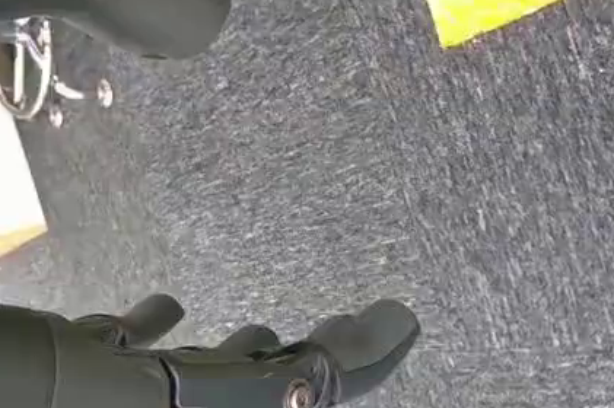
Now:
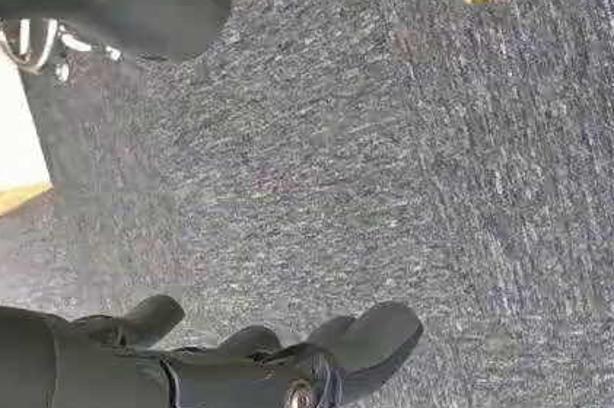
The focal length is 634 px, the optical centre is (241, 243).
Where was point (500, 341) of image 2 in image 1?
[491, 375]
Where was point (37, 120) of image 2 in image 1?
[32, 165]
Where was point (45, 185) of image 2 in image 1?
[41, 229]
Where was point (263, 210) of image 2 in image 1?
[255, 250]
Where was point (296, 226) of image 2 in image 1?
[288, 265]
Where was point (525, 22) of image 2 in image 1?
[499, 66]
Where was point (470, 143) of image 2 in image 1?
[452, 182]
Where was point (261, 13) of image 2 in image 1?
[247, 61]
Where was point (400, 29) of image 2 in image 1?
[380, 74]
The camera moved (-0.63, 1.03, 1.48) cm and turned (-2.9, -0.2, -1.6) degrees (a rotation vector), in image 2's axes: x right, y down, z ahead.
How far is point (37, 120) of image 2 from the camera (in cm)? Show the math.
Match in image 1: (32, 165)
Lens distortion: small
Without the rotation = (32, 165) rotated by (2.9, 0.2, 1.6) degrees = (36, 126)
Parallax in y = 126 - 120 = 6 px, too small to triangulate
Depth by eye: about 127.3 cm
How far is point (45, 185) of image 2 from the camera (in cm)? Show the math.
Match in image 1: (41, 229)
Lens distortion: small
Without the rotation = (41, 229) rotated by (2.9, 0.2, 1.6) degrees = (44, 191)
Parallax in y = 191 - 185 = 6 px, too small to triangulate
Depth by eye: about 133.6 cm
